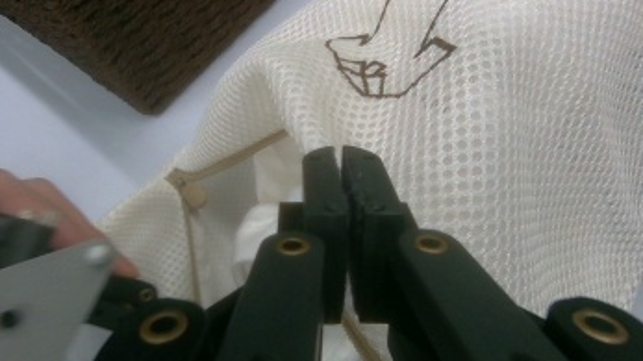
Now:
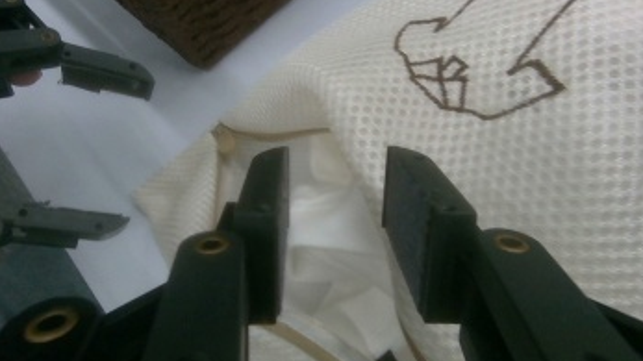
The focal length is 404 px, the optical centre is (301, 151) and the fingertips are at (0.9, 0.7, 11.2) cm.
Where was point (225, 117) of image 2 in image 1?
[179, 160]
